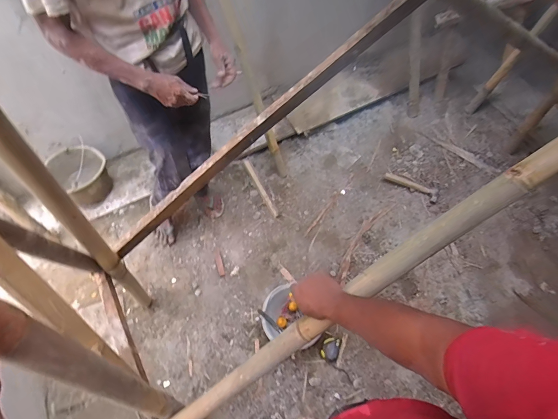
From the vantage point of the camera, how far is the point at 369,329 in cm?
55.4

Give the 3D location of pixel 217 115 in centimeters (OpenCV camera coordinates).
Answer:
(-37.9, -57.6, 205.5)

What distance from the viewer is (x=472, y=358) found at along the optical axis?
35.3cm

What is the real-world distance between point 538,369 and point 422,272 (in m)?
1.303

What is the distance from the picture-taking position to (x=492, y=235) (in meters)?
1.670

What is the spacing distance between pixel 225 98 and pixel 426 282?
4.882 feet

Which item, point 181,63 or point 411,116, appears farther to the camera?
point 411,116

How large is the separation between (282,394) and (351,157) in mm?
1257

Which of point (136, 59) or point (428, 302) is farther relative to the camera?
point (428, 302)

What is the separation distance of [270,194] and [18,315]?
1.454 meters

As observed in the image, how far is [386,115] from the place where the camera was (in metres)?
1.999

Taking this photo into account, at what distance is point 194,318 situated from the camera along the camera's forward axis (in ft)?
4.874

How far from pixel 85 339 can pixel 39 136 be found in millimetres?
1395

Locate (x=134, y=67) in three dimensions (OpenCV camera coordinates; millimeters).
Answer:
(-407, -401, 943)

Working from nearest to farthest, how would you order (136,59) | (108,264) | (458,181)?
(136,59), (108,264), (458,181)

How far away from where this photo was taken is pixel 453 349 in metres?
0.372

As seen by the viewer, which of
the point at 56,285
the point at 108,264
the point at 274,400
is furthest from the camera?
the point at 56,285

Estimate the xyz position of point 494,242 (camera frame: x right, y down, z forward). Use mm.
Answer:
(1062, 163, 1645)

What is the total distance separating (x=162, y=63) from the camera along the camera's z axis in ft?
3.298

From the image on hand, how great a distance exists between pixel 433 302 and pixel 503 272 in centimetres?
39.7

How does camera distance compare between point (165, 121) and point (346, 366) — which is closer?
point (165, 121)

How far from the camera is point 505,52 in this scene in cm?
178.2

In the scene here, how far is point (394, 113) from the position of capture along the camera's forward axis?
1998mm
